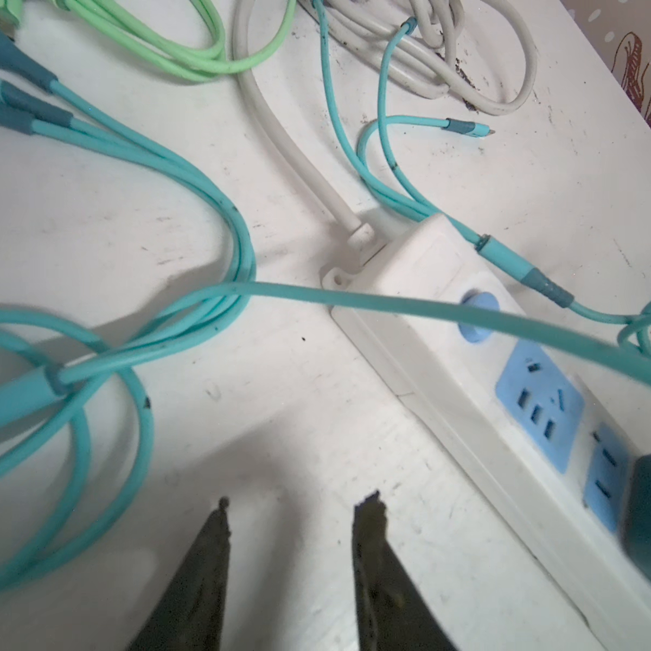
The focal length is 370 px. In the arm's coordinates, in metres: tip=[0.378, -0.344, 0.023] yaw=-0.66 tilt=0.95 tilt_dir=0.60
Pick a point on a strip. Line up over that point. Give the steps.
Strip: at (433, 282)
Going straight down, the gripper lands at: (267, 526)
Offset right in the image ~ 0.046 m
Offset up in the image ~ 0.067 m
Image right, in the arm's axes = (cos(yaw), sin(yaw)) = (cos(-0.66), sin(-0.66)) = (0.790, -0.613)
Image up, in the arm's axes = (-sin(yaw), cos(yaw)) = (0.613, 0.790)
Move = offset right * image right + offset up * image up = 0.046 * (0.790, -0.613) + 0.067 * (0.613, 0.790) = (0.077, 0.025) m
Target = tip + move = (0.378, -0.344) + (0.077, 0.025) = (0.455, -0.319) m
Length of the move = sqrt(0.077**2 + 0.025**2) = 0.081 m
Lined up to begin with (within 0.02 m)? 0.081 >= 0.02, so no
